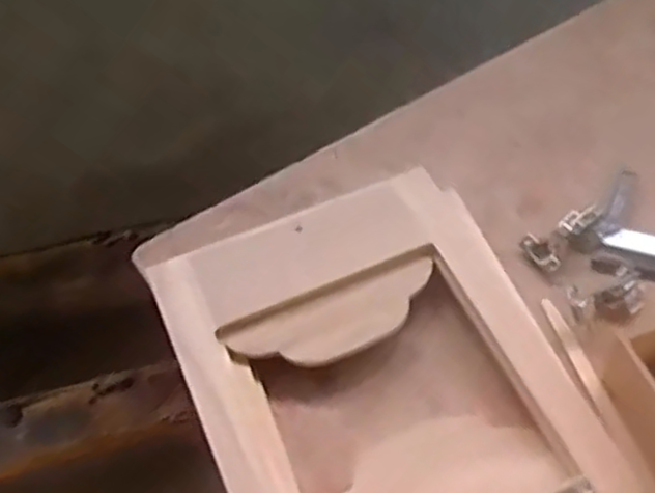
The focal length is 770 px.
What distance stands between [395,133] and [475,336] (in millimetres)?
330

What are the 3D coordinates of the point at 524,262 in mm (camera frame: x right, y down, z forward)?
(241, 19, 915)

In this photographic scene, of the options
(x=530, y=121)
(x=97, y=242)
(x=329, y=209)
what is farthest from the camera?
(x=97, y=242)

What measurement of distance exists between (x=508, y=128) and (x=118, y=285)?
106.1 centimetres

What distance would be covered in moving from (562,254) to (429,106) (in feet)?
0.99

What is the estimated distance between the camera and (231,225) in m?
0.99

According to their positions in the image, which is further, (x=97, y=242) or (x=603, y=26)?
(x=97, y=242)

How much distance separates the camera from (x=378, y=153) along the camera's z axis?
1.03 m

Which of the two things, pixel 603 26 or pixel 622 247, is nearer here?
pixel 622 247

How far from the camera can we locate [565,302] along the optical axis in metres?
0.89

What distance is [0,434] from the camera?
1.56 meters

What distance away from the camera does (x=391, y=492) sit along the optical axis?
0.75 meters

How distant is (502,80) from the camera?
110.8 cm

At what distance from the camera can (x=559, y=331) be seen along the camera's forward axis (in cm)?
85.4

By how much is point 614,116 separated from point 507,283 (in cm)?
33.8

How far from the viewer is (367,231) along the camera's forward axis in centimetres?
91.2

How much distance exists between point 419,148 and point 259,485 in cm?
50.0

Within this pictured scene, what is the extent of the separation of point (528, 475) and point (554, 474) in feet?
0.09

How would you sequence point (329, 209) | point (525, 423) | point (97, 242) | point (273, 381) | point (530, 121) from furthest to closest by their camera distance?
point (97, 242) > point (530, 121) > point (329, 209) > point (273, 381) > point (525, 423)

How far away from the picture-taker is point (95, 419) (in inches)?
61.94

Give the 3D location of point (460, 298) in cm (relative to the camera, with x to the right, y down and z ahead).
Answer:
(15.4, 6.0, 87.7)

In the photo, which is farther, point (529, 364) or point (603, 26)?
point (603, 26)

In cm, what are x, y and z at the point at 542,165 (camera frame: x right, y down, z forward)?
(29.0, -11.0, 101.7)
